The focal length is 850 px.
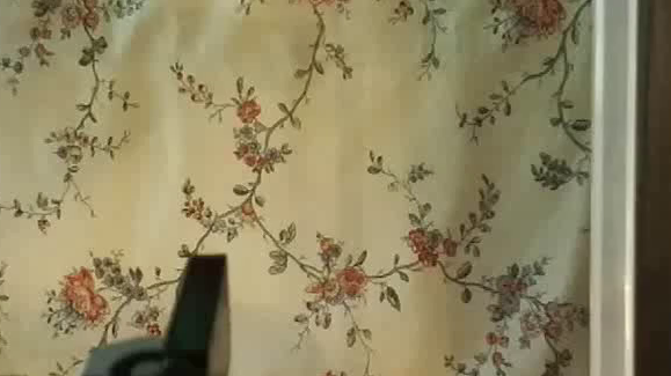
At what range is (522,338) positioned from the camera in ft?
1.65

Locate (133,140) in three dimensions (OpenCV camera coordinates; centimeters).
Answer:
(-12.8, -3.0, 53.5)

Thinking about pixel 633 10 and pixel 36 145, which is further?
pixel 36 145

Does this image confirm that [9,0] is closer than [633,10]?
No

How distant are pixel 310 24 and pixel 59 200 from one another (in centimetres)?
19.9

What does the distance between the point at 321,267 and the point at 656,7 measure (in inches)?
11.36

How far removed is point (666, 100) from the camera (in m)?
0.28

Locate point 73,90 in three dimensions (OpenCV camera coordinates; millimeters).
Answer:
(-168, -62, 538)

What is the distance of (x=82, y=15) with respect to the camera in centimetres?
53.3

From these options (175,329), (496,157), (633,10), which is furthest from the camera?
(496,157)

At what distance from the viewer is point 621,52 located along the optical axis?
26.1 centimetres

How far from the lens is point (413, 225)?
50.9 cm

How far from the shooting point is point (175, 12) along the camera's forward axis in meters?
0.52

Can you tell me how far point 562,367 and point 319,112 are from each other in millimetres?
206

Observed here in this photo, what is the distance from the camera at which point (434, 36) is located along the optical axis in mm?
498

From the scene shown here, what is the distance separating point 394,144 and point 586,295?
0.14 m

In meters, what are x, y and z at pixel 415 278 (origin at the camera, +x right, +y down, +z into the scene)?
(0.047, 0.054, 0.511)

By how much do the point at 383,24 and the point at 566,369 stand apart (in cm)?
22.7

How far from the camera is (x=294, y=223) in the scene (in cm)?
52.3

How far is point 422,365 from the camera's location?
516 millimetres

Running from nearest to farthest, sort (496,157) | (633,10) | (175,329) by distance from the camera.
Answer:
(175,329)
(633,10)
(496,157)

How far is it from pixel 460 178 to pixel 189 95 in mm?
174
